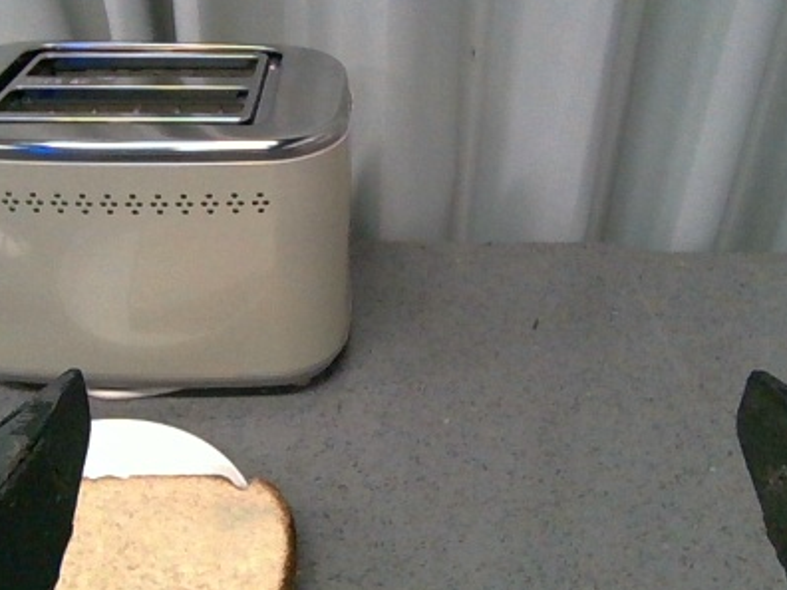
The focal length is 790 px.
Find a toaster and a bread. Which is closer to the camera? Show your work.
Toaster: at (136, 203), depth: about 41.9 cm
Bread: at (179, 563), depth: about 37.2 cm
Compare the depths: 37.2 < 41.9
Closer to the camera: bread
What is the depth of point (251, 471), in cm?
45.0
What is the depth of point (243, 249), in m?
0.435
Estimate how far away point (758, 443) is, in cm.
9.5
